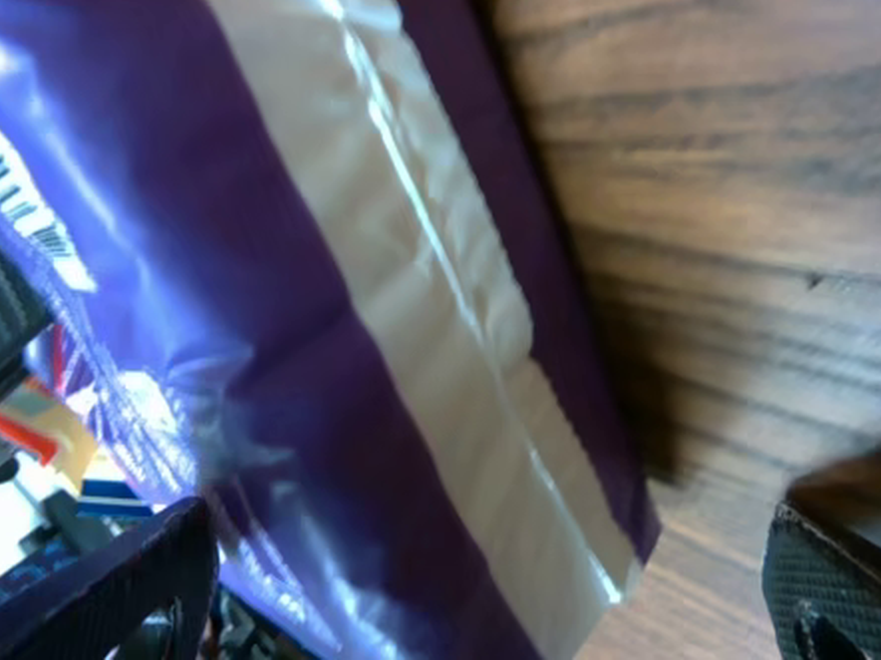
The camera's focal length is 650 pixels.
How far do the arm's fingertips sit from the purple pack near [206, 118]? From the fingertips, the distance to the purple pack near [206, 118] comes to 67 mm.
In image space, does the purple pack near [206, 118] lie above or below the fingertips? In the image, the purple pack near [206, 118] is above the fingertips.
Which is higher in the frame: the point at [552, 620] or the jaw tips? The jaw tips are higher in the frame.
